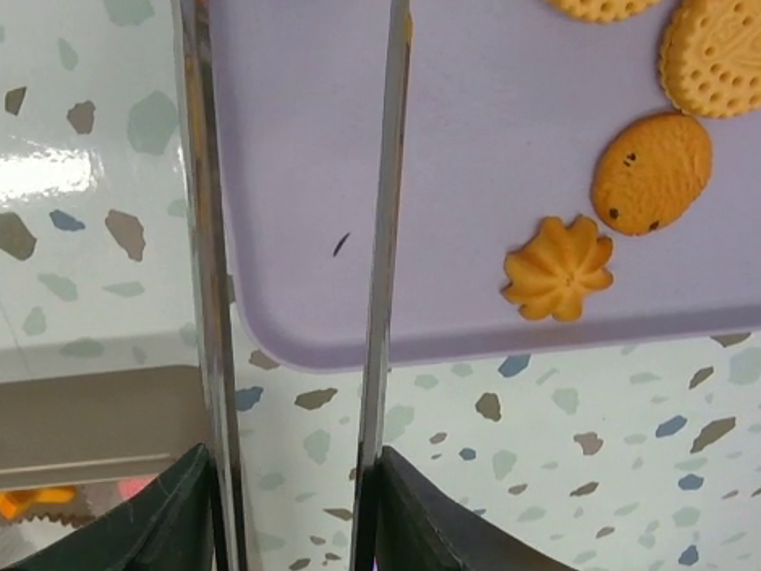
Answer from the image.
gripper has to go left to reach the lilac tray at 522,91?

nope

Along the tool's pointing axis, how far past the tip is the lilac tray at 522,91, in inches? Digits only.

4.9

